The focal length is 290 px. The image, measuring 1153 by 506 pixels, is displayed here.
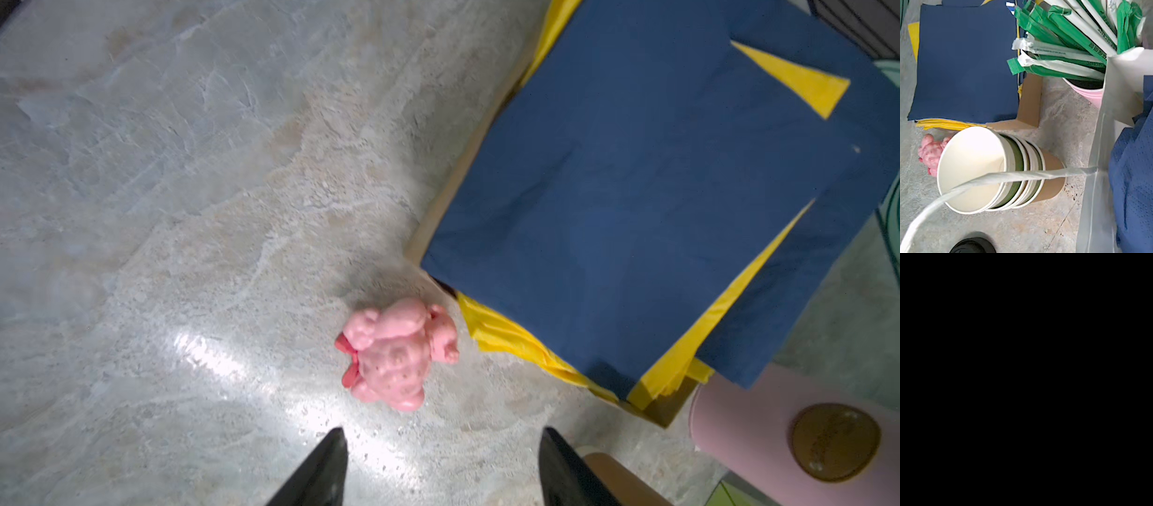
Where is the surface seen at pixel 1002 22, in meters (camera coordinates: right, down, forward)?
(-0.032, -0.161, 0.524)

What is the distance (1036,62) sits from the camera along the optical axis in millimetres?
289

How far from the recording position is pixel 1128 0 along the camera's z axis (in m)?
0.248

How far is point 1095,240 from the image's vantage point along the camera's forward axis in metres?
0.187

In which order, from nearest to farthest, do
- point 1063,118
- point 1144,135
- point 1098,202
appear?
point 1144,135 < point 1098,202 < point 1063,118

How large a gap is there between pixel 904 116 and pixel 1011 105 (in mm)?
281

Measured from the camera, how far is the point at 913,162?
0.663 meters

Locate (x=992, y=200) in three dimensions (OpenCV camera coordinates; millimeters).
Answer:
(-31, 73, 332)

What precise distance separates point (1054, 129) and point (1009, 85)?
0.325ft

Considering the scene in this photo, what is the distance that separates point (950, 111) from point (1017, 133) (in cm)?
11.0

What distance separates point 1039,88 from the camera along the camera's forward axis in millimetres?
529

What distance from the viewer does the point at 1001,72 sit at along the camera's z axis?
527 millimetres

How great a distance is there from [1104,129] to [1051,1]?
0.158 m

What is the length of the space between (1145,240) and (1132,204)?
0.90 inches

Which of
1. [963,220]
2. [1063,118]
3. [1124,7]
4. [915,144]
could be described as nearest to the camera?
[1124,7]

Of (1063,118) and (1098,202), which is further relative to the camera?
(1063,118)

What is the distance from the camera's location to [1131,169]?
0.169 m

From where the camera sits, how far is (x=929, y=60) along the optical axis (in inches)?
23.75

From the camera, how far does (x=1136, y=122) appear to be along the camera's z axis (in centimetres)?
17.7

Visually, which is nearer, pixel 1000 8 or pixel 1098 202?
pixel 1098 202

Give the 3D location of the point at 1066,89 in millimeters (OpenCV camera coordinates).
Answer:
(70, -60, 509)

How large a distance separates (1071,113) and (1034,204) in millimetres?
152

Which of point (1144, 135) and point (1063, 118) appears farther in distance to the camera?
point (1063, 118)
